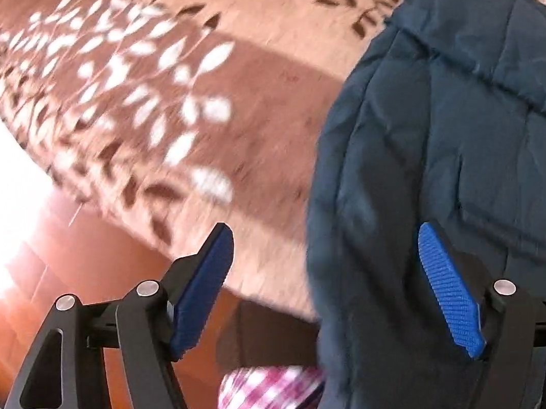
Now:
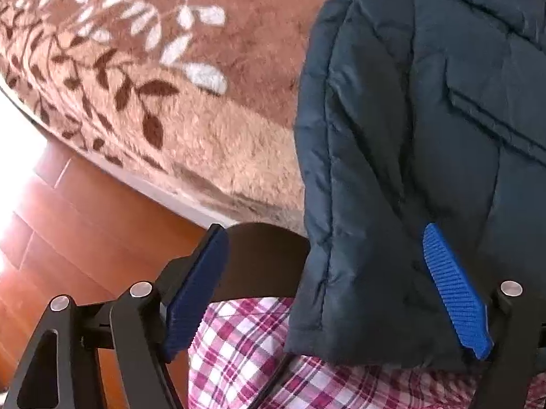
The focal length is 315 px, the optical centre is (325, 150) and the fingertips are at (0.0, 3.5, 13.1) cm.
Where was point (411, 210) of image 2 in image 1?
[414, 327]
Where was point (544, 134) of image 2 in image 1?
out of view
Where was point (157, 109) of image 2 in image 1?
[163, 214]
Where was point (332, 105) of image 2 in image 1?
[342, 237]
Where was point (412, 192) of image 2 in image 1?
[414, 310]
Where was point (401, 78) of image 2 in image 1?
[411, 193]
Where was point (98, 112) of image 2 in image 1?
[107, 201]
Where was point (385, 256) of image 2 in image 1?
[397, 388]
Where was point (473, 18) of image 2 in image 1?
[492, 101]
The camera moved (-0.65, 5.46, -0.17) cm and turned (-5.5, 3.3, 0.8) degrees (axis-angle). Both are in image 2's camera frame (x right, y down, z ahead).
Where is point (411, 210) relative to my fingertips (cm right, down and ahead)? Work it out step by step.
Same point in image 1: (414, 327)
Lens distortion: too large to triangulate
Depth ≈ 17.2 cm
Right of the camera ≈ 4.9 cm
Down from the camera ≈ 3.4 cm
From the fingertips = (right, down, depth) - fingertips = (4.9, 3.4, 17.2) - (0.0, 3.5, 13.1) = (4.9, -0.1, 4.1) cm
Would the fingertips close on that exact spot? no
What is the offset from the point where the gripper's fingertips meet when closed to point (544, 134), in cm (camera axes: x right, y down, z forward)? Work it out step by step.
Same point in image 1: out of view, so can't triangulate
Depth ≈ 20.7 cm
Right of the camera ≈ 17.5 cm
Down from the camera ≈ -1.3 cm
From the fingertips = (right, down, depth) - fingertips = (17.5, -1.3, 20.7) - (0.0, 3.5, 13.1) = (17.5, -4.8, 7.6) cm
Would the fingertips close on that exact spot? no
